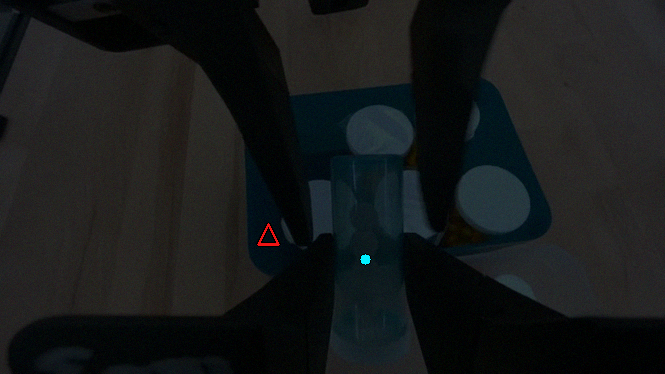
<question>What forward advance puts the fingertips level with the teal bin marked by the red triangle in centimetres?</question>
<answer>about 9 centimeters</answer>
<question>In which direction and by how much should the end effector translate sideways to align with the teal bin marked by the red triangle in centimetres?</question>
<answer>left: 5 centimeters</answer>
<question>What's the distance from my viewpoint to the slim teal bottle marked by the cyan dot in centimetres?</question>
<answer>about 10 centimeters</answer>
